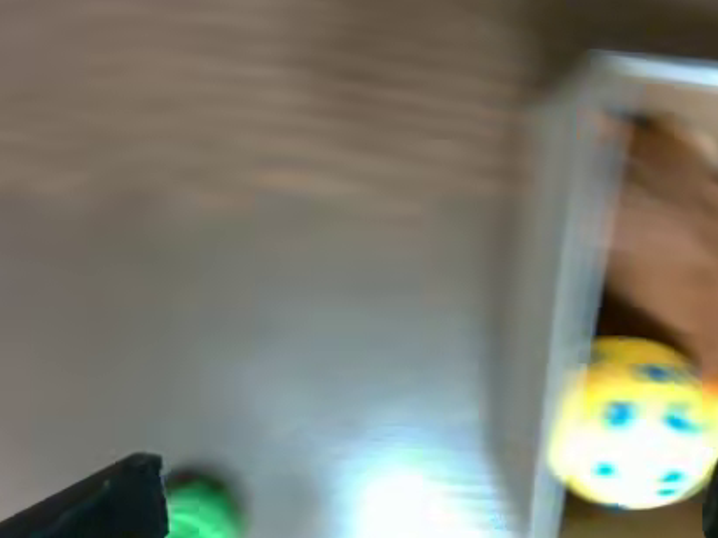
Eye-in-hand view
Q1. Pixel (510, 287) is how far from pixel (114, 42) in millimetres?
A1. 228

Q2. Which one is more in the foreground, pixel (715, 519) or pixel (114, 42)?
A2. pixel (715, 519)

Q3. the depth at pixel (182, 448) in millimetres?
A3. 307

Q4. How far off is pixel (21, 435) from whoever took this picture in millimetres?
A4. 310

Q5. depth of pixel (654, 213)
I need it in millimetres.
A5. 211

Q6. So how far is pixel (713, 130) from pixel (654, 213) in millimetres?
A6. 93

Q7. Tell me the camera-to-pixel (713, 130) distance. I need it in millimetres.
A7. 263

